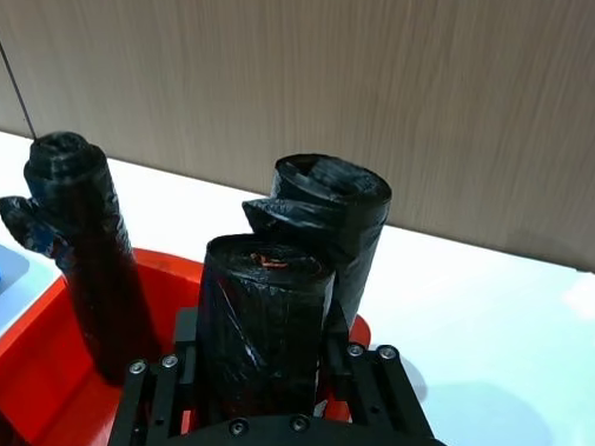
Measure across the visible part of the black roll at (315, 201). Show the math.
Real size ≈ 5.3 cm
Endpoints: (276, 162), (372, 258)
Size in pixels = √((372 - 276)² + (258 - 162)²) = 136 px
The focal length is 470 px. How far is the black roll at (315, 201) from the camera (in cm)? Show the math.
Distance from the camera = focal length · real size / size in pixels = 470 · 5.3 / 136 = 18.3 cm
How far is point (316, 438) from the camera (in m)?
0.105
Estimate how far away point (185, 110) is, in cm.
43.1
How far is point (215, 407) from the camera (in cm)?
14.4
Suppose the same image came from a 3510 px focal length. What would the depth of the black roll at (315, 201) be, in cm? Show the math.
Distance from the camera = focal length · real size / size in pixels = 3510 · 5.3 / 136 = 136.8 cm
